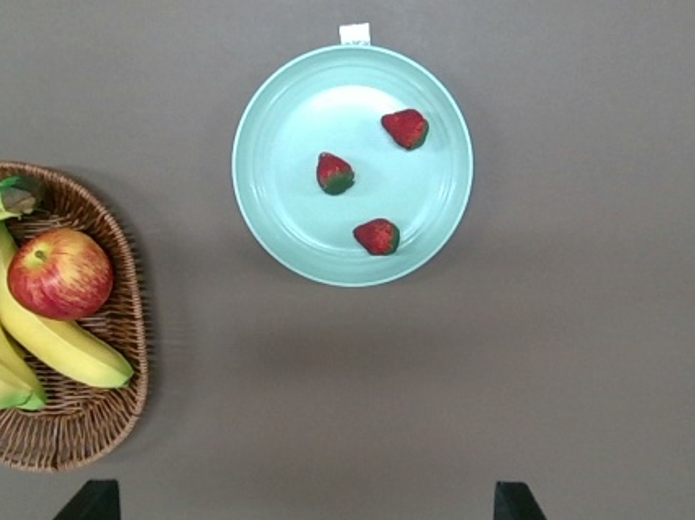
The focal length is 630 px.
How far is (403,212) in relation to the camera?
544 mm

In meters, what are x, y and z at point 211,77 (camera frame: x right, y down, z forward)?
(-0.115, -0.154, 0.531)

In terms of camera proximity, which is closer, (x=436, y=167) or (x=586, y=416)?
(x=436, y=167)

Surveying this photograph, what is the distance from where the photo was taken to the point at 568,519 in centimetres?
60.7

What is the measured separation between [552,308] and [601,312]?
4.4 centimetres

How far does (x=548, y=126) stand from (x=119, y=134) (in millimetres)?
366

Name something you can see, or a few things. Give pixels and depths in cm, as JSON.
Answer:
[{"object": "strawberries", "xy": [405, 131], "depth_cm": 50.8}, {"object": "plate", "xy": [271, 209], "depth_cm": 54.1}]

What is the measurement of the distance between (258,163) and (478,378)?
0.908ft

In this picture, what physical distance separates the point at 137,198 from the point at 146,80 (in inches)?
3.95

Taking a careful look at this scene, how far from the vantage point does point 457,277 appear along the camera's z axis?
56.2 centimetres

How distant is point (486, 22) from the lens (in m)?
0.517

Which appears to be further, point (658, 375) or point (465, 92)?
point (658, 375)

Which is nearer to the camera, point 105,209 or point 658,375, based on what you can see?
point 105,209

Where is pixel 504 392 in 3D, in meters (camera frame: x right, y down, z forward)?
(0.145, 0.122, 0.582)

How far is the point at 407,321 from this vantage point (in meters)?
0.571

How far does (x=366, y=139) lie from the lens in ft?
1.751

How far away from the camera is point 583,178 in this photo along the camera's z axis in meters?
0.542

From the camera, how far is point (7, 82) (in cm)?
53.5
